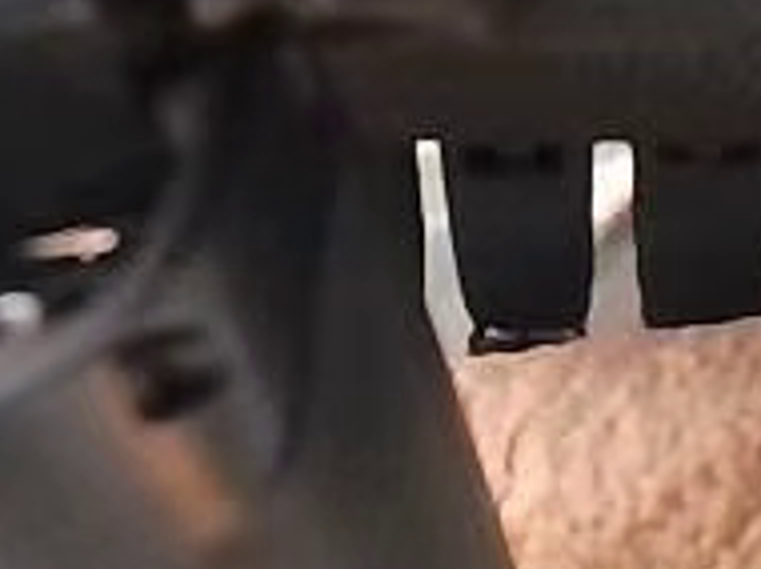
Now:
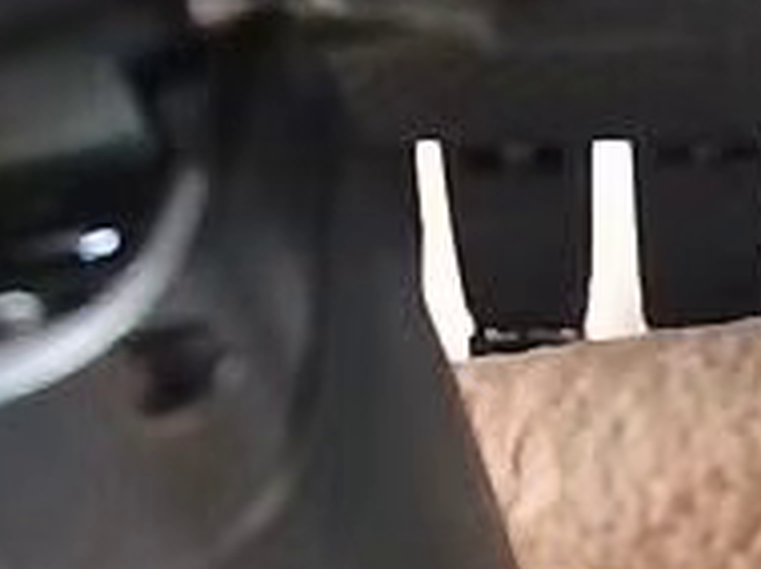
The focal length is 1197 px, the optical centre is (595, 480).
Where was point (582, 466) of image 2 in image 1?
moved
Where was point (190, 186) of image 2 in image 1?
on the gripper
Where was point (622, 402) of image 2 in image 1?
moved
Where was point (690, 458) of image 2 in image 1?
moved
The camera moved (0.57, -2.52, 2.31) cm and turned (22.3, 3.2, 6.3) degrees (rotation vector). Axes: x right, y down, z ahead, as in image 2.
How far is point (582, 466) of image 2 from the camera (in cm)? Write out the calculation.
Match in image 1: it moved, so can't triangulate
Depth by eye ≈ 8.3 cm
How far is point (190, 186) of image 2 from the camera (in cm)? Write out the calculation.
Match in image 1: it moves with the camera, so can't triangulate
Depth by eye ≈ 5.2 cm
